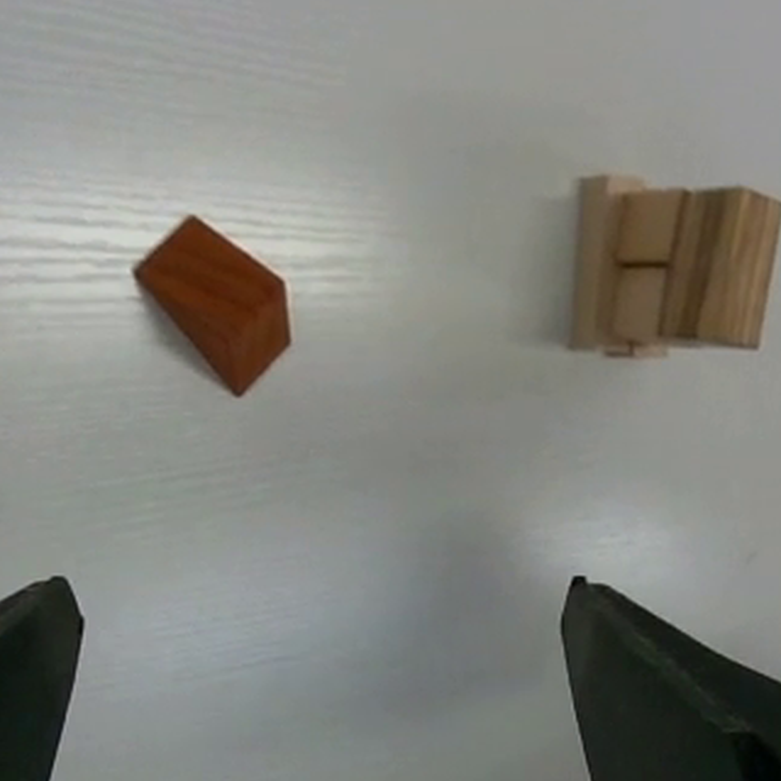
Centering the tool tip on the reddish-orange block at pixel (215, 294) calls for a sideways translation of 0.04 meters to the left.
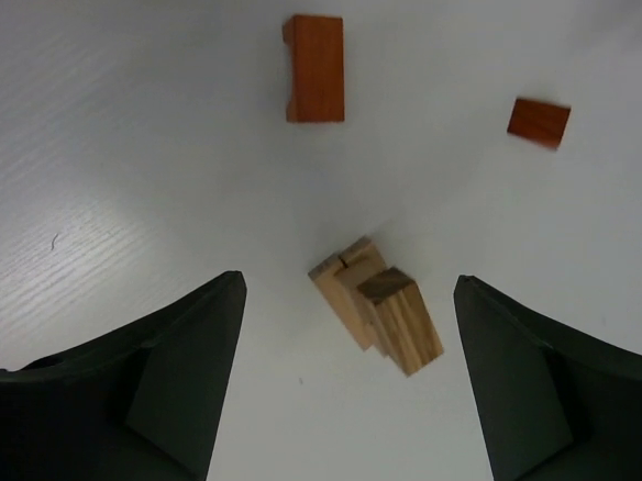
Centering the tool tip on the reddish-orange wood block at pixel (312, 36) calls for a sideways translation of 0.02 meters to the left.
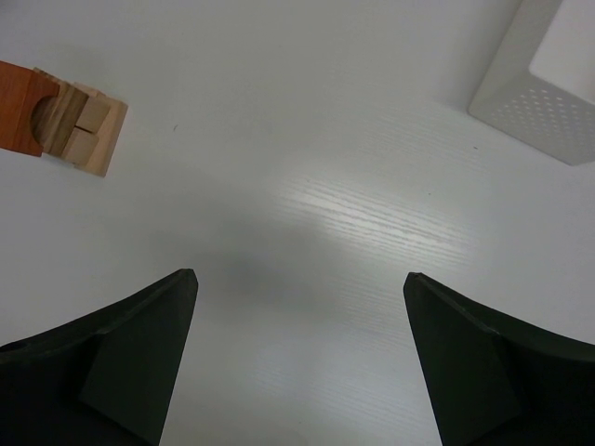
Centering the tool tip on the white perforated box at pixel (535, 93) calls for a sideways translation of 0.18 meters to the right.
